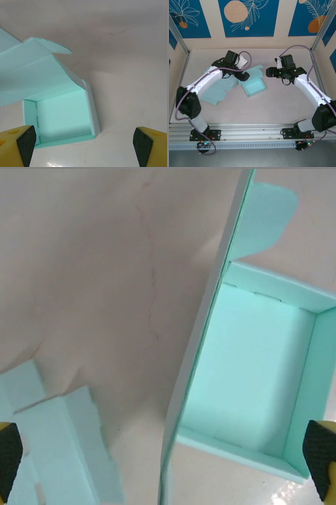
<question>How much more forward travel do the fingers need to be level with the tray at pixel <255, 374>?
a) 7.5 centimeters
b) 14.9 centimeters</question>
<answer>b</answer>
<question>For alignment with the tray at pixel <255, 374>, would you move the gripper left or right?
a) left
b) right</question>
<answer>b</answer>
